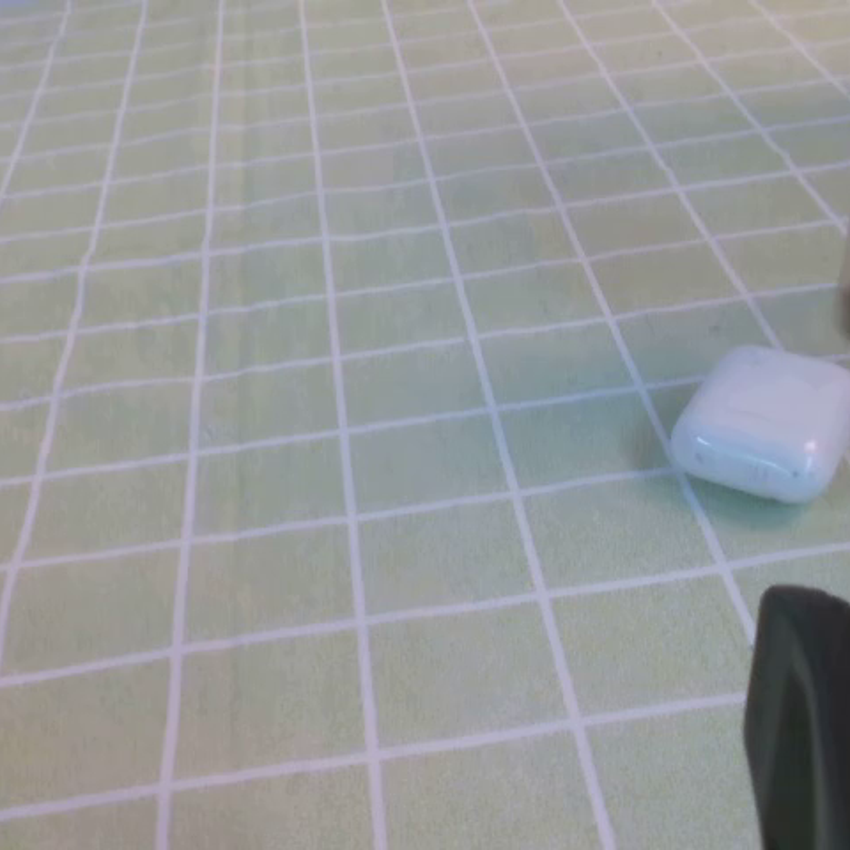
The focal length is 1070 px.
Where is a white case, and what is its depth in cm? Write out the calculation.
Location: (767, 424)
Edges: (693, 399), (846, 445)
Apparent size = sqrt((846 - 693)^2 + (445 - 399)^2) = 160 px
Real size ≈ 4.2 cm
Depth = focal length * real size / apparent size = 1070 * 4.2 / 160 = 28.1 cm
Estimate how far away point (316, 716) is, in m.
0.260
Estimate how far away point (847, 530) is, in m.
0.287
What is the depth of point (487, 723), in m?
0.253
